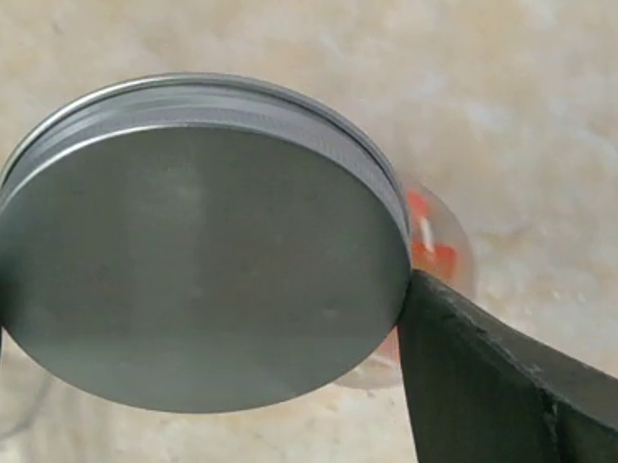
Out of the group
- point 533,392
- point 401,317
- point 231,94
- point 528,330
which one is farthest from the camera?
point 528,330

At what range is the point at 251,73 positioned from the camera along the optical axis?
339 mm

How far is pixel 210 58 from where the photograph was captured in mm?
341

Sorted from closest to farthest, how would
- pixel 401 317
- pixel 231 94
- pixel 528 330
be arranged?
pixel 231 94
pixel 401 317
pixel 528 330

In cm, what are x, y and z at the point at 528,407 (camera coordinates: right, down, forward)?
(2.6, 2.1, 9.0)

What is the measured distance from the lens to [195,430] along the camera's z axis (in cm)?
33.3

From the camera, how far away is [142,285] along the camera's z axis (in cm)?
13.1

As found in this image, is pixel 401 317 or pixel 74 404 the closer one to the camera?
pixel 401 317

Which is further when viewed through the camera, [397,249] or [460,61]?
[460,61]

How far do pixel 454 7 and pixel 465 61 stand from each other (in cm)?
2.7

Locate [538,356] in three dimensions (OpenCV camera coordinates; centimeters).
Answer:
(3.1, 1.7, 10.2)

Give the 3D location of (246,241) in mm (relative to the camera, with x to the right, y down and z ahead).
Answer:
(-11, 2, 127)

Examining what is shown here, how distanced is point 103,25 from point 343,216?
26.4cm

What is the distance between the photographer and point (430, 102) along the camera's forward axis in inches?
13.20

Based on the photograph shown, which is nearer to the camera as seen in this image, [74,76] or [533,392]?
[533,392]

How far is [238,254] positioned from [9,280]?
43 mm

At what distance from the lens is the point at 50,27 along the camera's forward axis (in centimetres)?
34.4

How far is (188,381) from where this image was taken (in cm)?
14.9

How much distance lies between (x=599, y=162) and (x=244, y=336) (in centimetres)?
24.2

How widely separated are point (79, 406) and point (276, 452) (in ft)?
0.31

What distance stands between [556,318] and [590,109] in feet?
0.31

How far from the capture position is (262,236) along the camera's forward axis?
126 millimetres

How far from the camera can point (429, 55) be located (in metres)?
0.34
